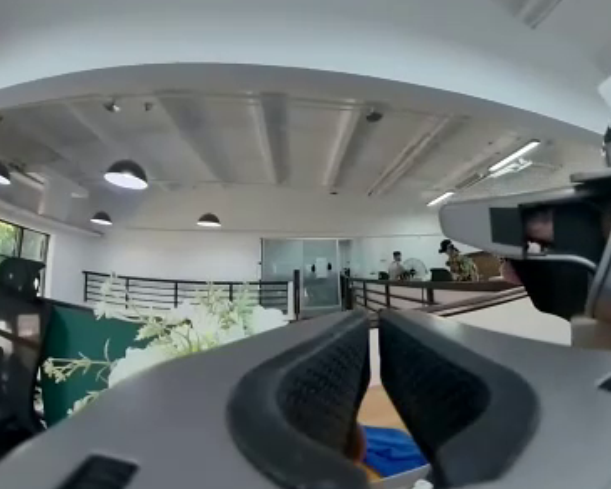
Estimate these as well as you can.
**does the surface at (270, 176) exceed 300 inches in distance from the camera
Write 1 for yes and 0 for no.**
0

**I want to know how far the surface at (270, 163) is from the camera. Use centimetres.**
533.7 centimetres

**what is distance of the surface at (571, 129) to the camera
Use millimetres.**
1200 millimetres

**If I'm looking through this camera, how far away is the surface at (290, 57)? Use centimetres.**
107.9 centimetres

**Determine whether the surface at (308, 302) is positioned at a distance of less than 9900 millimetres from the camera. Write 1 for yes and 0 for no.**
1

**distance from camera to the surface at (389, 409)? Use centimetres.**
69.0 centimetres

